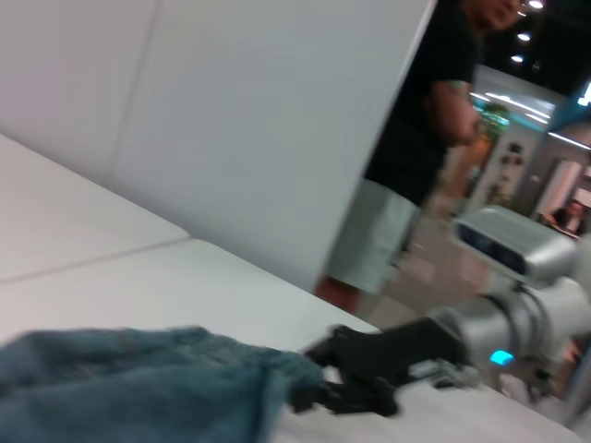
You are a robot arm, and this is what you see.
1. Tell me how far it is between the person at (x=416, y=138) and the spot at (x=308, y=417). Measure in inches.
~27.2 in
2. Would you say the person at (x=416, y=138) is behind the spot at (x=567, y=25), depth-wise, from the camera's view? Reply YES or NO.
NO
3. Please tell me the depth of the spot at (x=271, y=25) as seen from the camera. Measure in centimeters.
~82.6 cm
